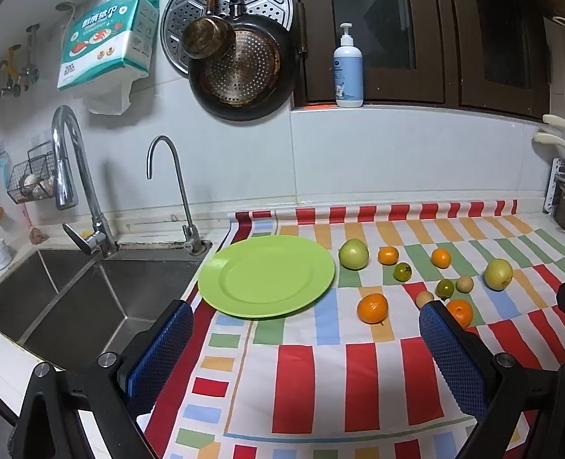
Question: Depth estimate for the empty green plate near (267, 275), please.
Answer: Roughly 446 mm.

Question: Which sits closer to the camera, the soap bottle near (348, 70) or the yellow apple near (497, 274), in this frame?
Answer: The yellow apple.

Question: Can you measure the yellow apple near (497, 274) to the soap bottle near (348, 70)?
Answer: Roughly 466 mm.

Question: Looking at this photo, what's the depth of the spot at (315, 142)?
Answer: Roughly 547 mm.

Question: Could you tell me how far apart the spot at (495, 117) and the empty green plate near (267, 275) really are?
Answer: Roughly 627 mm.

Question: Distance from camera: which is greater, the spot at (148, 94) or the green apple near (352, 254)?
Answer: The spot at (148, 94).

